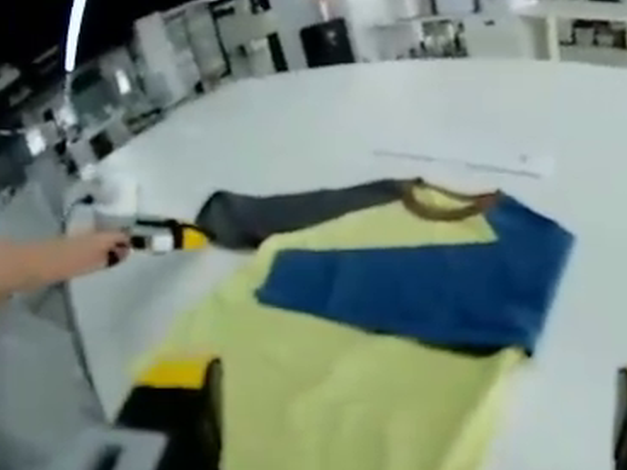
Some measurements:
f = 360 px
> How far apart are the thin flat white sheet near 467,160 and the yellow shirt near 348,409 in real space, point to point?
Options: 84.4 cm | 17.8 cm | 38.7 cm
38.7 cm
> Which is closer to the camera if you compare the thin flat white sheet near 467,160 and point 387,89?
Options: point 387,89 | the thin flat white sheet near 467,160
the thin flat white sheet near 467,160
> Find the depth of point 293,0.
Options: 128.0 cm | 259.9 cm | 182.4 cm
259.9 cm
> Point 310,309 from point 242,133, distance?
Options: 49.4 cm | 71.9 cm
71.9 cm
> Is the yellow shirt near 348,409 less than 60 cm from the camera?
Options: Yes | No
Yes
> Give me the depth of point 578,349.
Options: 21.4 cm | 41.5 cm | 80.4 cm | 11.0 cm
21.4 cm
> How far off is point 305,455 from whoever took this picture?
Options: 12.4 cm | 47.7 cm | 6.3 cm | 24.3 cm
24.3 cm
